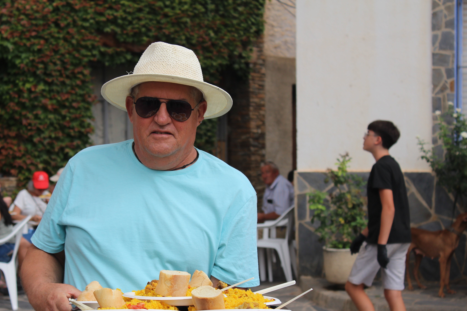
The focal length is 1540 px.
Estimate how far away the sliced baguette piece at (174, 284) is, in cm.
308.6
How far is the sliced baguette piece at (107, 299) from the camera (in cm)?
304.1
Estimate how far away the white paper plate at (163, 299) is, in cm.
307.3
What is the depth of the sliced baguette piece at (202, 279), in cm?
315.0
